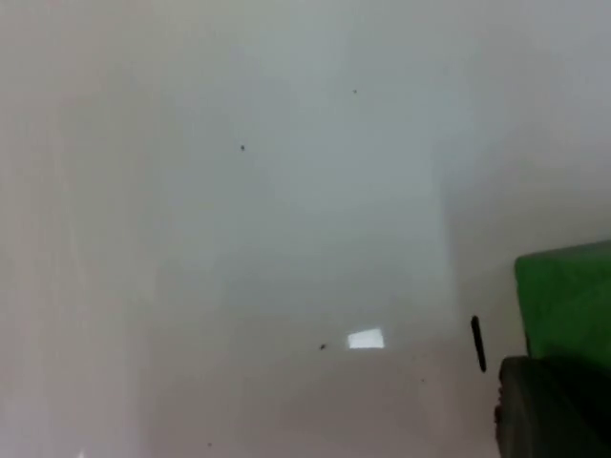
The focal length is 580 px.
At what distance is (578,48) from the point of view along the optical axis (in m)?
0.151

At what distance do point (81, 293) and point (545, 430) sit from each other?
8.7 cm

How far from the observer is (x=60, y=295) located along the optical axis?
4.56 inches

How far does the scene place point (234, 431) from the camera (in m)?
0.122

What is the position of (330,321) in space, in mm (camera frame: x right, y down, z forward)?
(5, 18, 129)

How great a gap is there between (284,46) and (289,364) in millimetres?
70

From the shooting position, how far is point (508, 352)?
5.49 inches

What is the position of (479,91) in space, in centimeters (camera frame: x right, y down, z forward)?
(4.1, -3.6, 14.3)

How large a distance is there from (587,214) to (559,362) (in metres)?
0.051

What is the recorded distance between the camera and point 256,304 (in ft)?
0.411

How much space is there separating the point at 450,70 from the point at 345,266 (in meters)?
0.054

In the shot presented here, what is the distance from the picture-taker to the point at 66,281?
0.381ft

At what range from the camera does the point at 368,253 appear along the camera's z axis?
0.435 feet

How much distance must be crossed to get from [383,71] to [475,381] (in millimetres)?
75

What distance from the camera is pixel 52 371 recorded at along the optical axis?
11.4 cm

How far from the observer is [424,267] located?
13.6cm

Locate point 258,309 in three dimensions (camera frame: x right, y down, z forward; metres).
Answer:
(-0.011, 0.015, 0.125)

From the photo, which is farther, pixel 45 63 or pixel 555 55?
pixel 555 55

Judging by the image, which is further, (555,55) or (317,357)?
(555,55)

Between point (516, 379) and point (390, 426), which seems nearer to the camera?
point (516, 379)

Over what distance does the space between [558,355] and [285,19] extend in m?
0.091
